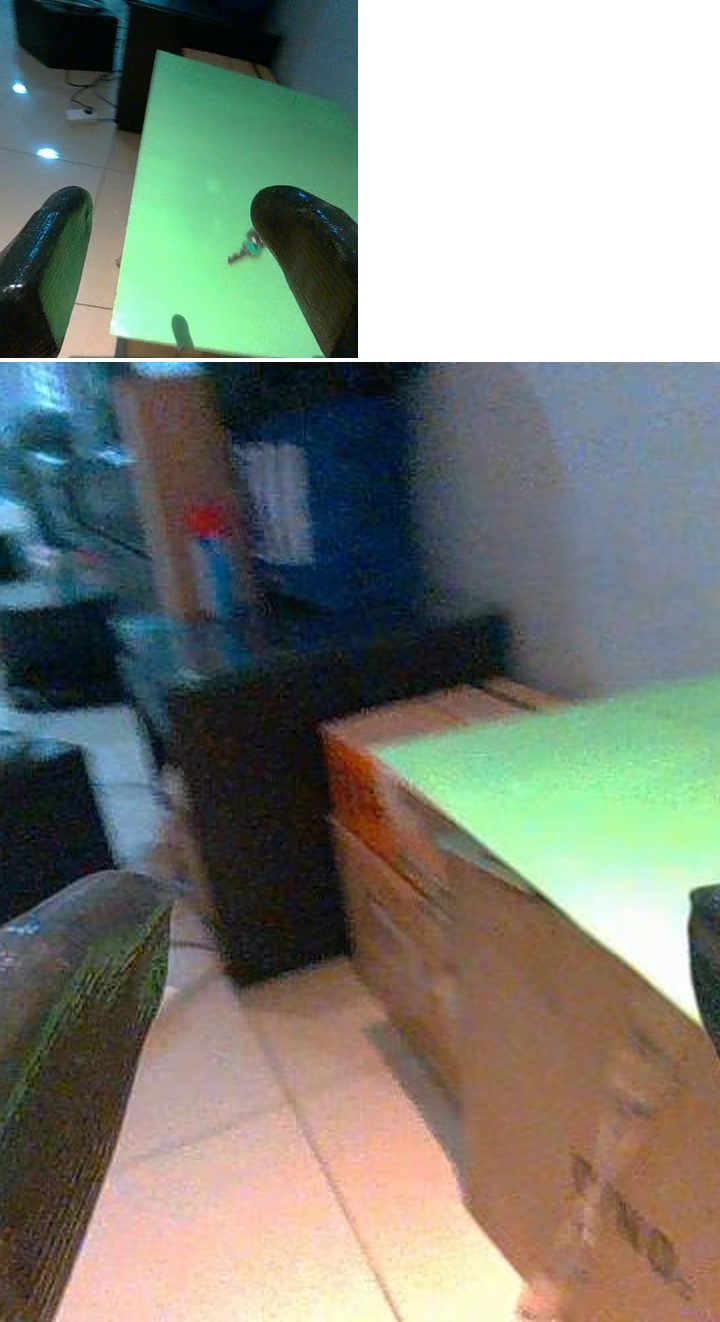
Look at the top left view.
1. Find the depth of the green bench near (216, 149). Give it in cm. Roughly is fine. Digits only.
47
2. what depth is the spot at pixel (169, 153) at
Give it in cm. Roughly is fine. Digits only.
43
3. Along the viewing direction, how far away is the spot at pixel (67, 258) in cm? Roughly is fine. Digits only.
7
4. What's the camera's distance to the spot at pixel (143, 230) in cm? Roughly is fine. Digits only.
33
5. Need the farther of the spot at pixel (189, 339) and the spot at pixel (69, 218) from the camera.
spot at pixel (189, 339)
6. Give the 3D distance separating the spot at pixel (143, 230) and the green bench near (216, 149). Give it in cm. Roughly is fine. Digits only.
20
7. Which is more close to camera, the spot at pixel (303, 262) or the spot at pixel (233, 152)?
spot at pixel (303, 262)
